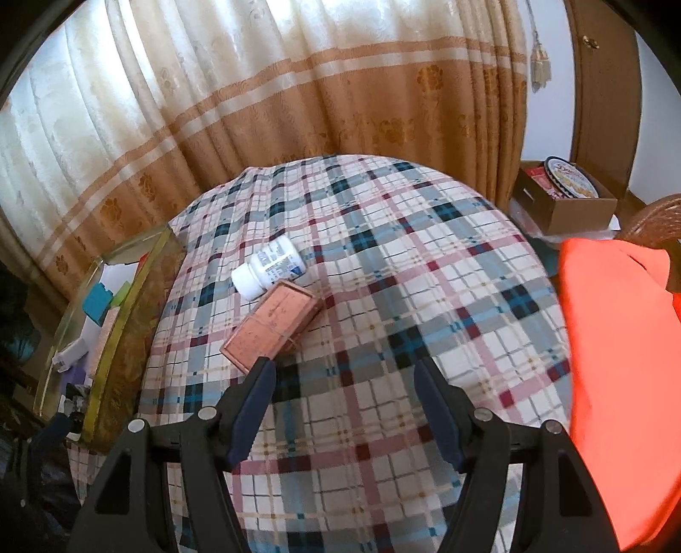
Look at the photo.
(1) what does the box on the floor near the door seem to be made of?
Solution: brown cardboard
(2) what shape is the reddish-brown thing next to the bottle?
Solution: it's a flat rectangular block shape.
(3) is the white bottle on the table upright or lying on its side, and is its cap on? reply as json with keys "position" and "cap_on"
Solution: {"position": "lying on its side", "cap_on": true}
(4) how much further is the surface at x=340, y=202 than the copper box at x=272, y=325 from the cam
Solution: About 10.1 centimetres
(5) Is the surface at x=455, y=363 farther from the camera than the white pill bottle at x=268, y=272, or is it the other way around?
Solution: The white pill bottle at x=268, y=272
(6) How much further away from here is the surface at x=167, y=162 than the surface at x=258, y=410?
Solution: About 38.6 centimetres
